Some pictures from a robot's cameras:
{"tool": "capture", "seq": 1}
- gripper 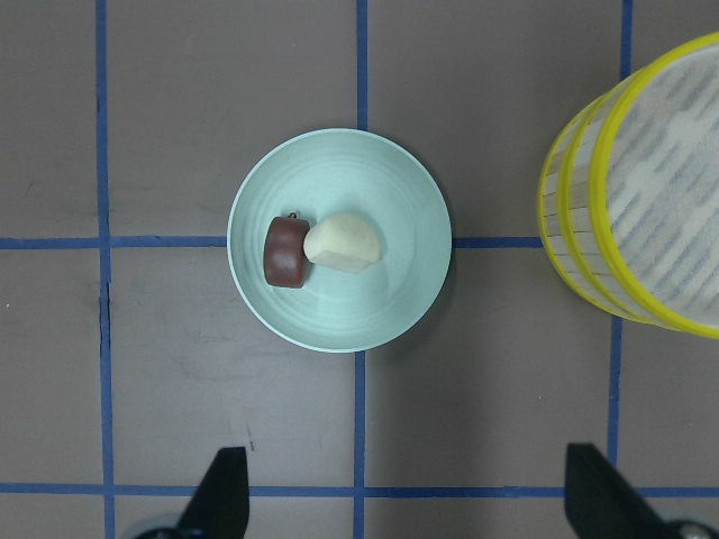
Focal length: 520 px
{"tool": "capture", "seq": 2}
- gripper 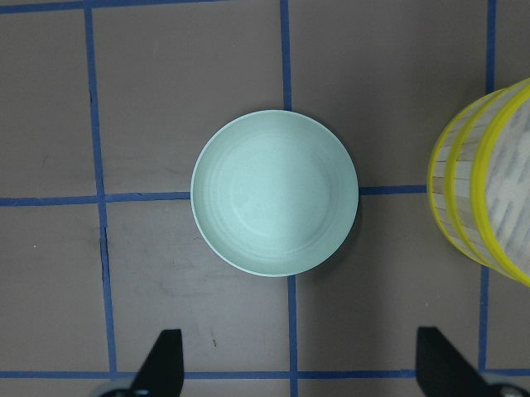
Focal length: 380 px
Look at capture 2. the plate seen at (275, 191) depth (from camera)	48 centimetres
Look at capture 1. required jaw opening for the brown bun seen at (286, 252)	3 centimetres
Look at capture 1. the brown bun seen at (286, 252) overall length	6 centimetres
